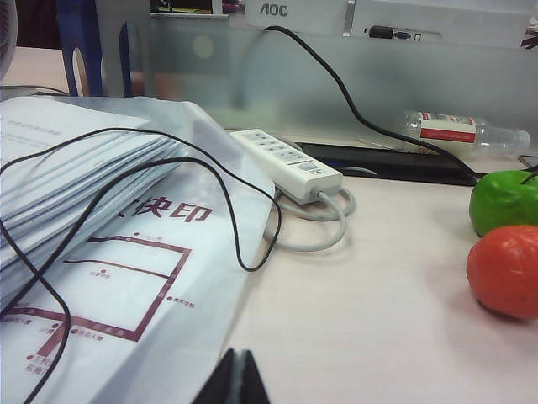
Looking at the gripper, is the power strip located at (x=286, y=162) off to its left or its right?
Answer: Right
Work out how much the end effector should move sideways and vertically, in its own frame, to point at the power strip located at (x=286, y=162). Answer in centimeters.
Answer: 1.8 cm to the right / 10.3 cm down
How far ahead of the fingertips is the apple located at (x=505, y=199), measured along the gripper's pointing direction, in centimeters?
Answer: 27.3 cm
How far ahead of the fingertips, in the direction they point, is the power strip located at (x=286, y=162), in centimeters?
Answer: 36.6 cm
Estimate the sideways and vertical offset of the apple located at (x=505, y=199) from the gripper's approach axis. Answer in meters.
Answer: 0.234 m to the right / 0.103 m down
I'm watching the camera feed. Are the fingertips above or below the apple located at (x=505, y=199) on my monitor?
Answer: Below
